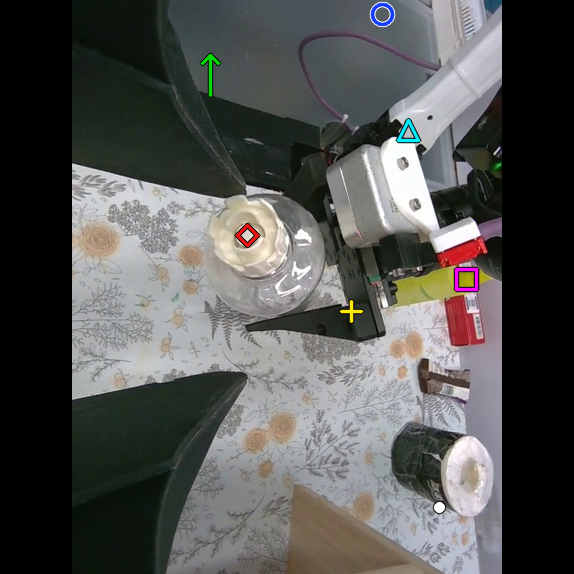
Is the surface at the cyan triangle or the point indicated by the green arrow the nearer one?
the surface at the cyan triangle

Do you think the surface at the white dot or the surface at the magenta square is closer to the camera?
the surface at the magenta square

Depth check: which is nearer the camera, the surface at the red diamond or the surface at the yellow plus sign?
the surface at the red diamond

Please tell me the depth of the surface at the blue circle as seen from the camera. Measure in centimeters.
72.7 centimeters

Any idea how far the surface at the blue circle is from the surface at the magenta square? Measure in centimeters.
64.3 centimeters

